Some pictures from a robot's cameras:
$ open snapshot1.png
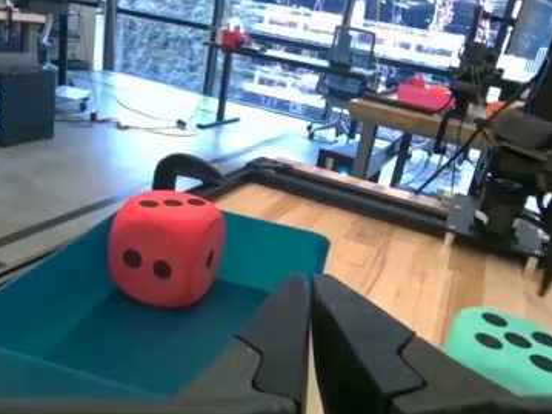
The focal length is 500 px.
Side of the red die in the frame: left.
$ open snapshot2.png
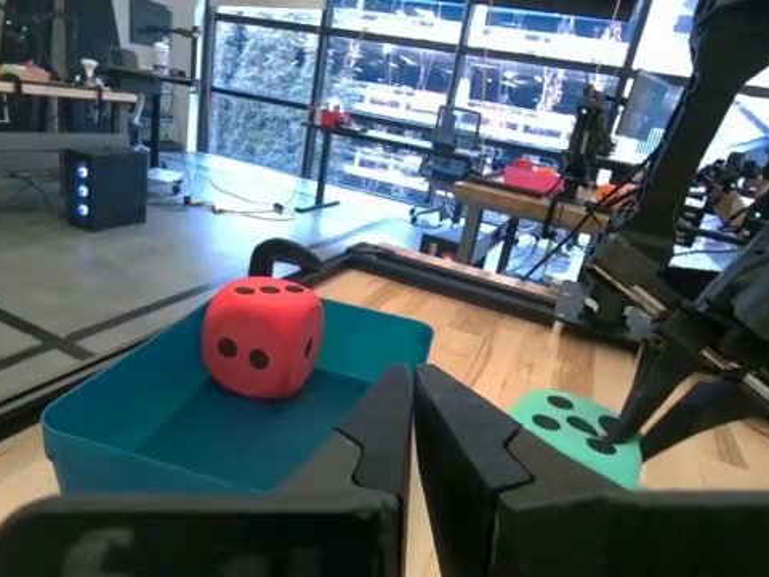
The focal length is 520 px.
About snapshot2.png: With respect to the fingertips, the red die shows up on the left side of the frame.
